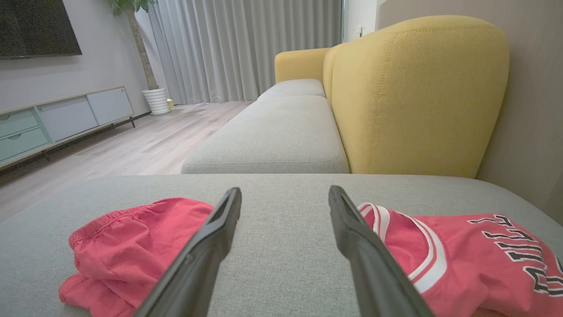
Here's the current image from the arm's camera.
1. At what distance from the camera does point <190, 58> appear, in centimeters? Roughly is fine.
361
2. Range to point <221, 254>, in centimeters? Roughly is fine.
8
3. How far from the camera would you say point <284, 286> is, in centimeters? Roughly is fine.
25
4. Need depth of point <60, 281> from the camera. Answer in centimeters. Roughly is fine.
28
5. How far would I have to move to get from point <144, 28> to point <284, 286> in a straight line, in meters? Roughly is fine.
4.33
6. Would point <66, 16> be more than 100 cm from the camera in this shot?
yes
